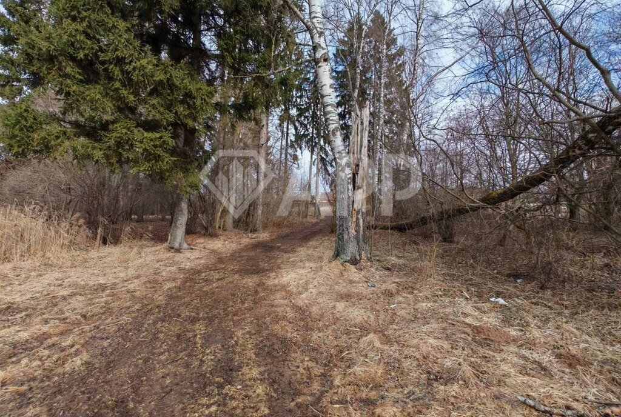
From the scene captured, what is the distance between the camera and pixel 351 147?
522 cm

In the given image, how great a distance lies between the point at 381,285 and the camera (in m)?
4.08

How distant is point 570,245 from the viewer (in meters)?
3.78

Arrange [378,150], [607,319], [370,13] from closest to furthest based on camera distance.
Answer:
[607,319], [370,13], [378,150]

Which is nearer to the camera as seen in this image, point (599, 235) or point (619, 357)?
point (619, 357)

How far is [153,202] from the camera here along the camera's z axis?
10.5 m

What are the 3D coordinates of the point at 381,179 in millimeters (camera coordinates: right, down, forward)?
(2779, -1124, 10500)

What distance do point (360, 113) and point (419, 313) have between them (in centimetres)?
405

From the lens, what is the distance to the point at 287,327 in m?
2.86

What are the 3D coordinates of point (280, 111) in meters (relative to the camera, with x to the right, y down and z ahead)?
(-1.39, -4.49, 12.48)

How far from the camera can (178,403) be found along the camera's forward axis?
69.7 inches

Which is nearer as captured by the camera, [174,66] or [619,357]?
[619,357]

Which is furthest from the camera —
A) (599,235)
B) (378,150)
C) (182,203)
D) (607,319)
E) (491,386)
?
(378,150)

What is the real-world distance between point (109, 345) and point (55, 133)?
4613 millimetres

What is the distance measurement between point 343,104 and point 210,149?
366 inches

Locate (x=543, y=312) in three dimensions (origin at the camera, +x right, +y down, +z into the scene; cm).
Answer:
(262, 117, 303)

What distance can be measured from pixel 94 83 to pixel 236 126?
4073 mm

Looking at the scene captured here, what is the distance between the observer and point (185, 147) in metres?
6.90

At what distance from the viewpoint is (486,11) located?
3605 mm

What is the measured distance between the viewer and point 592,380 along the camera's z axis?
184 cm

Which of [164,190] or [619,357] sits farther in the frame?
[164,190]

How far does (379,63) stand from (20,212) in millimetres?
11625

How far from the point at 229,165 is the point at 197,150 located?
2338 mm
